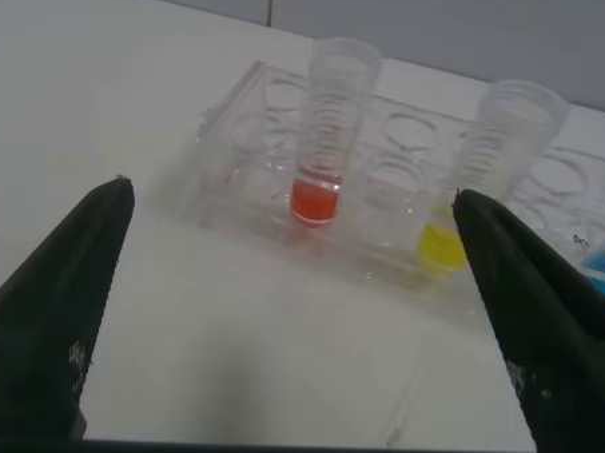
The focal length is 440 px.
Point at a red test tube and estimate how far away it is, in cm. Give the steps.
Pixel: (319, 142)
Edge pixels: (303, 124), (355, 140)
Span in pixels = sqrt((355 - 303)**2 + (140 - 124)**2) = 54 px
Actual span ~ 2.7 cm
Distance from the camera = focal length * actual span / span in pixels = 440 * 2.7 / 54 = 22.0 cm
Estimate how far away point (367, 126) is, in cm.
34.9
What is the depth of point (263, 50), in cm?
42.0
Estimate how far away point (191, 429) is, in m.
0.199
